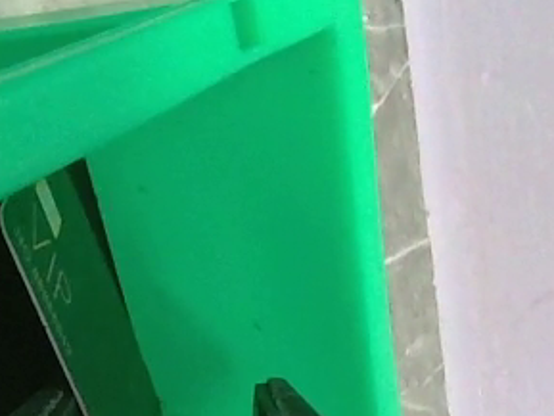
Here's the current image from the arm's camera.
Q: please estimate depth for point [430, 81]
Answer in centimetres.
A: 38.2 centimetres
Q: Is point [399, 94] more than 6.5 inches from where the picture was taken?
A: yep
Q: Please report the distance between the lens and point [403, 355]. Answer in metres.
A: 0.380 metres
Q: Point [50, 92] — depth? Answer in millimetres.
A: 76 millimetres
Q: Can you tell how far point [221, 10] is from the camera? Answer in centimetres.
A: 10.1 centimetres
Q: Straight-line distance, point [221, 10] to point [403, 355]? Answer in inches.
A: 12.0 inches
